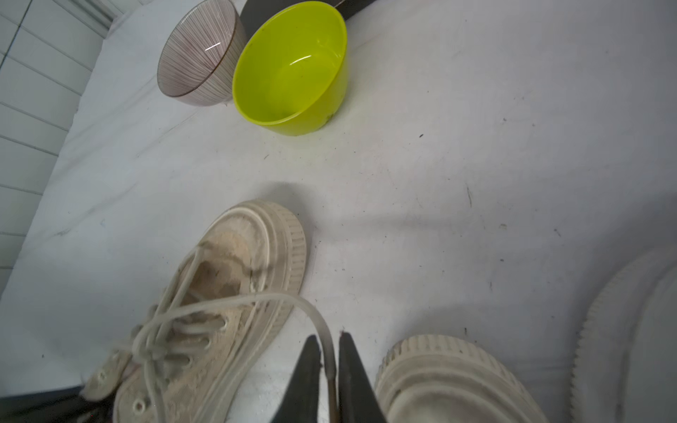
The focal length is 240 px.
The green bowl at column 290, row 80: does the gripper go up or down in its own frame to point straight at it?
Up.
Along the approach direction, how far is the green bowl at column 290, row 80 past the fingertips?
22.3 centimeters.
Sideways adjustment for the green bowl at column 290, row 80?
Left 4.4 centimeters.
